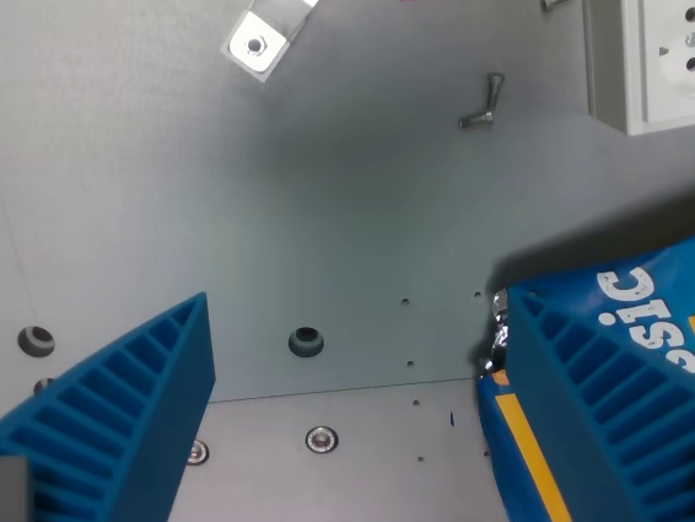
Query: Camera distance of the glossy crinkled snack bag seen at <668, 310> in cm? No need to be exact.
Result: 31
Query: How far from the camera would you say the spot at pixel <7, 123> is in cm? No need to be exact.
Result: 32
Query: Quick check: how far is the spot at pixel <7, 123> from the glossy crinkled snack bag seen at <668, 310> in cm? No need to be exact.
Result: 29
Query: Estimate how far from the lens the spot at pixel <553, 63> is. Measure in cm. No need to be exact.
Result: 31
